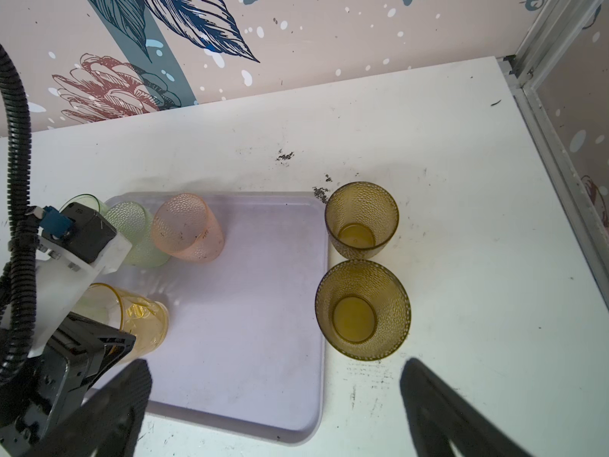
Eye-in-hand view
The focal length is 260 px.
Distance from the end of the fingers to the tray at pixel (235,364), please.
9.5 in.
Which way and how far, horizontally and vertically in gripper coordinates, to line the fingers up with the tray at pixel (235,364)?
Left by 1.8 in, down by 7.5 in.
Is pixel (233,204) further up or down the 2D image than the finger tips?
Up.
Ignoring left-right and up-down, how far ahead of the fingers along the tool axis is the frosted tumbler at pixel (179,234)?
9.9 in.
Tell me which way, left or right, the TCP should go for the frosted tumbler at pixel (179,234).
Left.
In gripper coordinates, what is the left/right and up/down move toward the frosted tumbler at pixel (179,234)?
Left by 5.1 in, down by 3.3 in.
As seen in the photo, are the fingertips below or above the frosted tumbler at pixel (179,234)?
Below.
